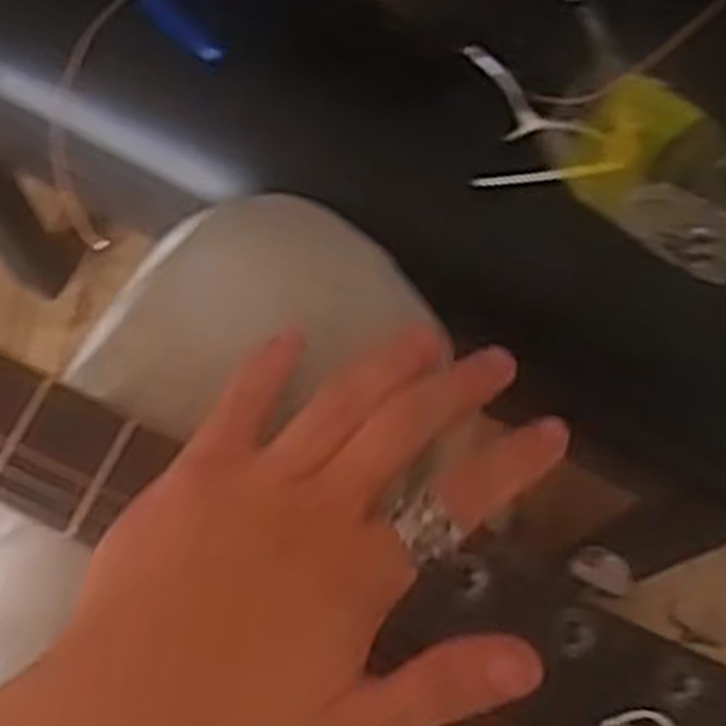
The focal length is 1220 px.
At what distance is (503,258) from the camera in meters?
0.58

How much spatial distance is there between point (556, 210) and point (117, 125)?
209mm

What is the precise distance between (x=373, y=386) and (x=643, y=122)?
0.20 m

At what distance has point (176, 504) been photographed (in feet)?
1.22

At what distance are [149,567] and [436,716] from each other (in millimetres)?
93

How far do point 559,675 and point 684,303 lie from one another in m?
0.22

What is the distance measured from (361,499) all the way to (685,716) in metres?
0.14

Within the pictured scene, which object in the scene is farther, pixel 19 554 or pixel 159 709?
pixel 19 554

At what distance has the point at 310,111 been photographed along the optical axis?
56.6 centimetres

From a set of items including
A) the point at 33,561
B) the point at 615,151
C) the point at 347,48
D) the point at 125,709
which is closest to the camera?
the point at 125,709

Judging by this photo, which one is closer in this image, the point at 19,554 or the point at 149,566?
the point at 149,566

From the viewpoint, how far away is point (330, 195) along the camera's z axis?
1.877ft

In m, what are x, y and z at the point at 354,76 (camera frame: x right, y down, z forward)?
(-0.004, -0.135, 0.567)

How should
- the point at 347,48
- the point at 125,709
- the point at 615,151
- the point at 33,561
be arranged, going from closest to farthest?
1. the point at 125,709
2. the point at 33,561
3. the point at 615,151
4. the point at 347,48

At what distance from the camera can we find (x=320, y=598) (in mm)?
366

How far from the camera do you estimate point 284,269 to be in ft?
1.50

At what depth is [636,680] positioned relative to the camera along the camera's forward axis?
0.41 metres

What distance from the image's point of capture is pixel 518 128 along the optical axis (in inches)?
19.86

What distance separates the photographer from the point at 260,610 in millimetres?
362

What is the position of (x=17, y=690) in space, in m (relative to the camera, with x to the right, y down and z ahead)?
(-0.098, 0.093, 0.349)

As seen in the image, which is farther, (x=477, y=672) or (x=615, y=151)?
(x=615, y=151)

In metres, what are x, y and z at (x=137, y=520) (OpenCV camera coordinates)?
(-0.070, 0.048, 0.376)

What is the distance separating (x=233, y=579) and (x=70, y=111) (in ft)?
0.86
